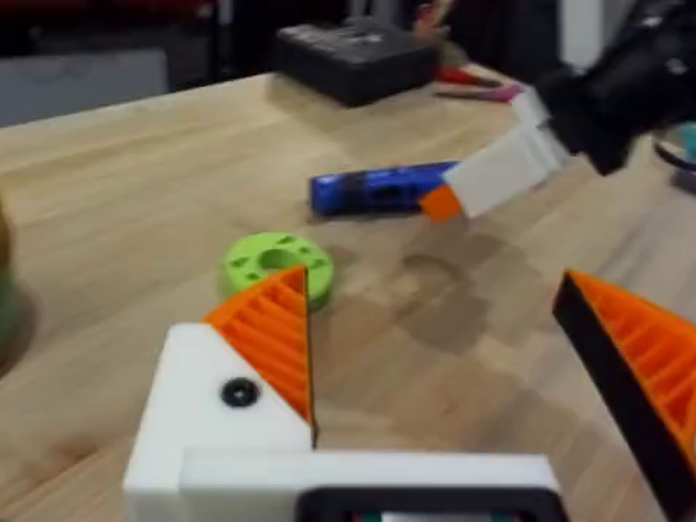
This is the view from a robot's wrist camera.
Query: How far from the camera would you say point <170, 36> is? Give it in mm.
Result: 3283
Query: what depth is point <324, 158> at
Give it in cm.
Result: 62.1
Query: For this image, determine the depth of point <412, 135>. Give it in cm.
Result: 71.6
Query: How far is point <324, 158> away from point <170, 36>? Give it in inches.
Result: 124.3
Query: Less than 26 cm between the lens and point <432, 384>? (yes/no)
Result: no
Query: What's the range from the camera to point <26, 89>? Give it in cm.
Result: 132.7
